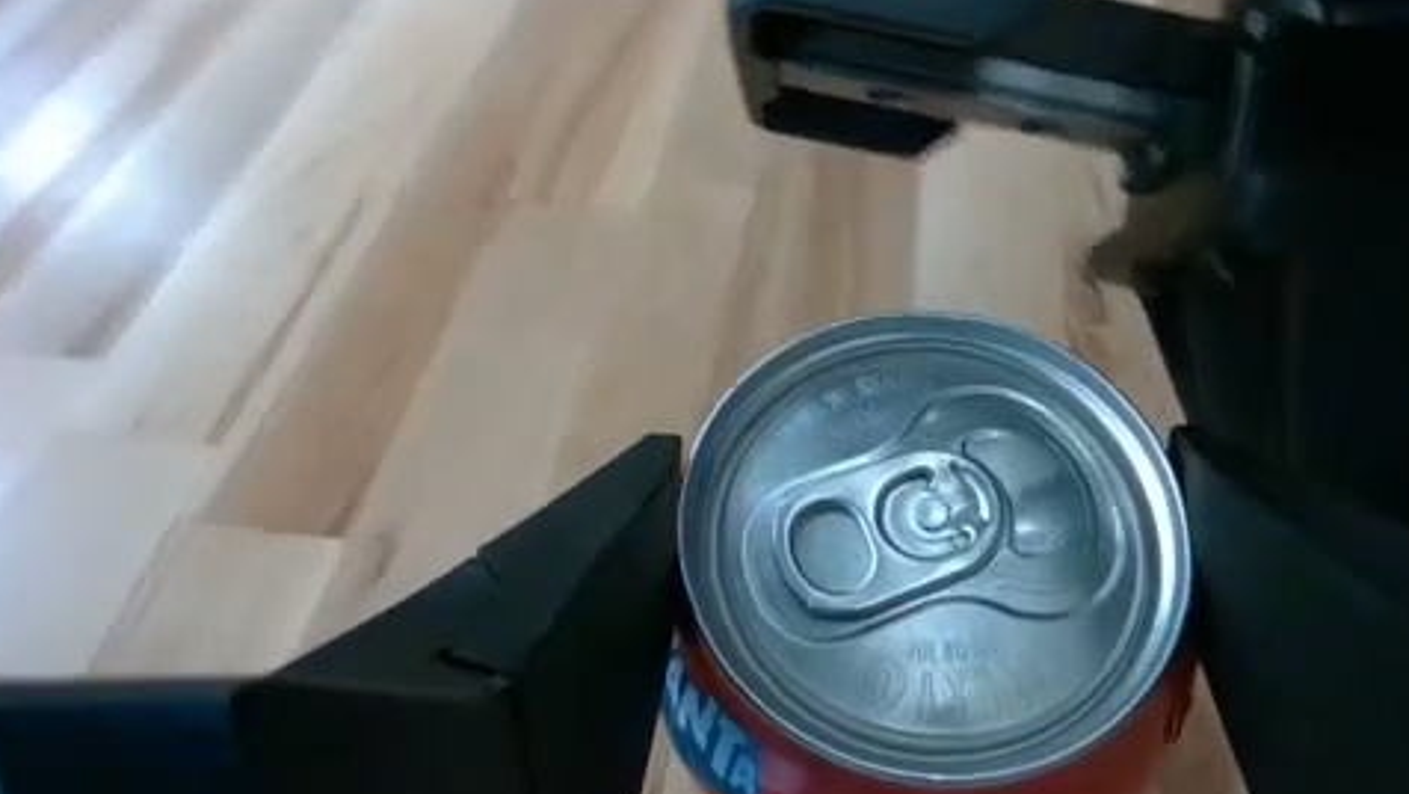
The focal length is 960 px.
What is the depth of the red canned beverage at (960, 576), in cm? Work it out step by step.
Real span ≈ 5.0 cm
Edge pixels: (685, 576), (1191, 576)
Span in pixels = 1191 − 685 = 506 px
Depth = focal length × real span / span in pixels = 960 × 5.0 / 506 = 9.5 cm
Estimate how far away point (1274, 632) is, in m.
0.08
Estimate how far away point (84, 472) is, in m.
0.23
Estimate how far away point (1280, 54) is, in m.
0.10
